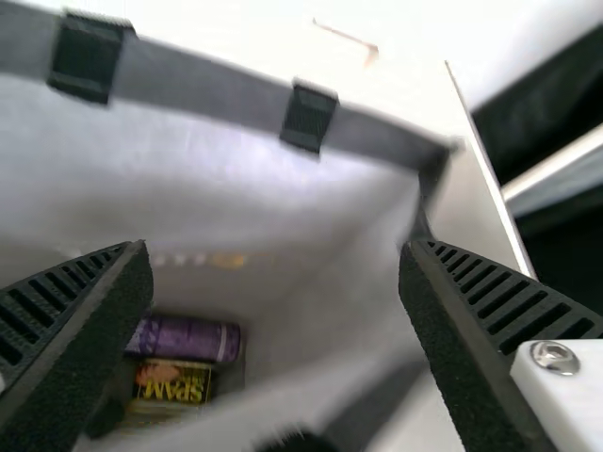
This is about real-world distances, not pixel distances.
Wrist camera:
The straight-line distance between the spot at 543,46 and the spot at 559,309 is 0.438m.
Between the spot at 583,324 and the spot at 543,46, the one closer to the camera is the spot at 583,324.
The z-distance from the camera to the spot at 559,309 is 0.075m.
